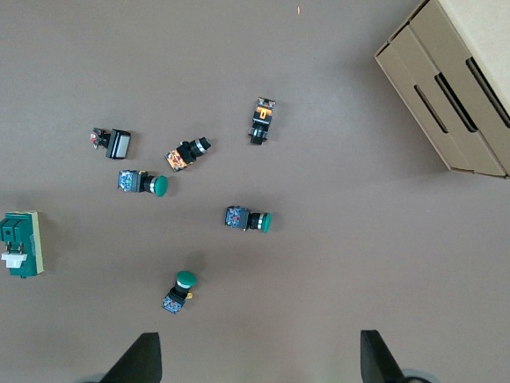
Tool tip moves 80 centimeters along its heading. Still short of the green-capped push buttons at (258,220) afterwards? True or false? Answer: False.
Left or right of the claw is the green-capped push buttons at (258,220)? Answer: My answer: left.
